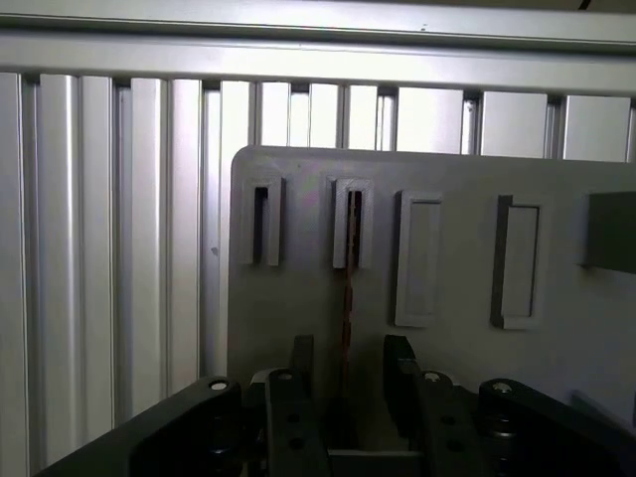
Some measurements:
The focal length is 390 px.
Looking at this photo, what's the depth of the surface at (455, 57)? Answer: around 7.0 in
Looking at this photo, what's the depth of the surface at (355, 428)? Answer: around 7.0 in
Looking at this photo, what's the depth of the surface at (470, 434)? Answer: around 3.1 in
